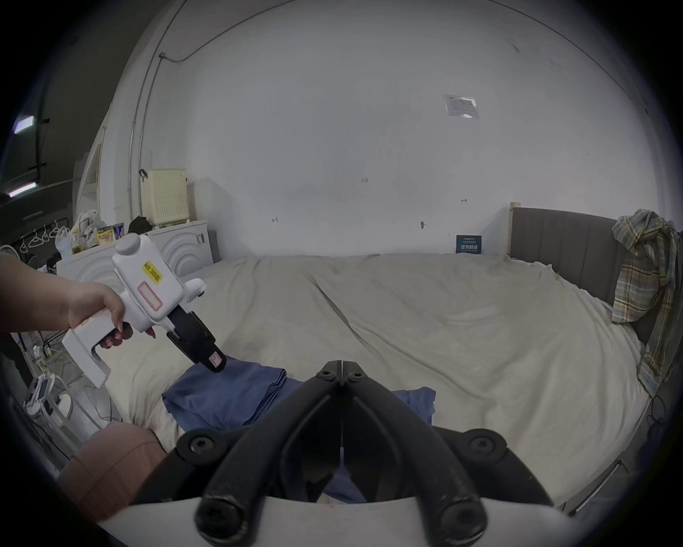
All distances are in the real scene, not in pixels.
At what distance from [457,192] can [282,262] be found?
1.117m

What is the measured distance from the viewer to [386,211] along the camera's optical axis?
3.842ft

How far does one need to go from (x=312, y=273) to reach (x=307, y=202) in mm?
612

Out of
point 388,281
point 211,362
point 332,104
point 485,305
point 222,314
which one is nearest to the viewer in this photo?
point 211,362

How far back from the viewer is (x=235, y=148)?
1248mm

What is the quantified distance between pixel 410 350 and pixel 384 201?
99.0cm

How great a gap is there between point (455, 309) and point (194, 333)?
22.72 inches

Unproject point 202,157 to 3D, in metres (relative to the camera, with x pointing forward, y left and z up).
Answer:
(1.333, 1.243, 1.038)

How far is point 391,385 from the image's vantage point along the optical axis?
0.980 feet

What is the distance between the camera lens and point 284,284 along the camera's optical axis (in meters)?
0.767

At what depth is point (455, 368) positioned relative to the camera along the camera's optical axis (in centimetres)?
30.4

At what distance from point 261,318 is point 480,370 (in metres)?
0.537

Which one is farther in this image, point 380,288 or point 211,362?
point 380,288

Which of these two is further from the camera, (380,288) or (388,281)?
(388,281)

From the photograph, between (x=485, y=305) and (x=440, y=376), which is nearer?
(x=440, y=376)

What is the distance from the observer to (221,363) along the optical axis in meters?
0.265

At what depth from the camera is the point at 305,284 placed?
0.748 m

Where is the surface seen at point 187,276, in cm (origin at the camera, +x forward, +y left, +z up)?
(100.2, 93.7, -1.9)

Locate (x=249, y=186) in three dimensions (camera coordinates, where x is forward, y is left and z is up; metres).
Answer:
(1.319, 0.679, 0.646)

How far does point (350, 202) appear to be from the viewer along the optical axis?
1.206 metres

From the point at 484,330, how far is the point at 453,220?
2.981 ft

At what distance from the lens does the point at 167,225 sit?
1.171 metres

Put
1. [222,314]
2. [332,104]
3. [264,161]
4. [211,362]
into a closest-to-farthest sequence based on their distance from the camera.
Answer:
1. [211,362]
2. [222,314]
3. [332,104]
4. [264,161]
